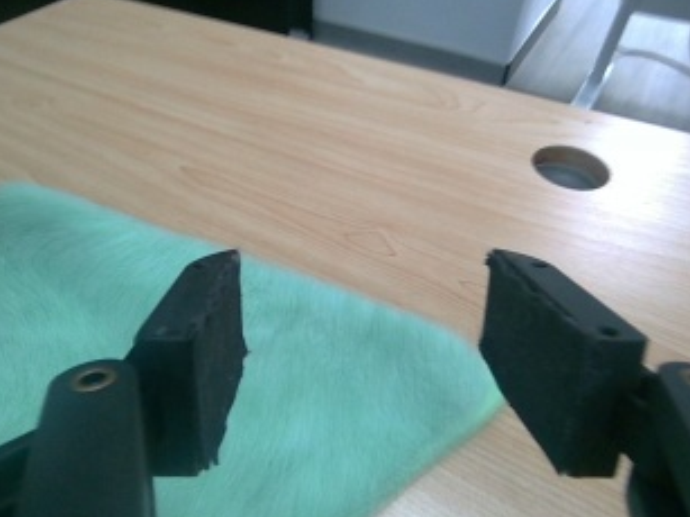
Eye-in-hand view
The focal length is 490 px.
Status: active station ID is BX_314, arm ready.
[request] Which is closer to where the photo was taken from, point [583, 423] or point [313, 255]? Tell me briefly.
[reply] Point [583, 423].
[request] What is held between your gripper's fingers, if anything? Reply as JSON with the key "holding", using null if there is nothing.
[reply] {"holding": null}
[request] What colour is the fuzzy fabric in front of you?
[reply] Mint green
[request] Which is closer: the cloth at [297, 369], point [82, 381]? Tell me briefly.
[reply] Point [82, 381], I think.
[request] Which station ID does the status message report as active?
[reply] BX_314
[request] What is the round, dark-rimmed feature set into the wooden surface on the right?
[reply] A hole in the tabletop
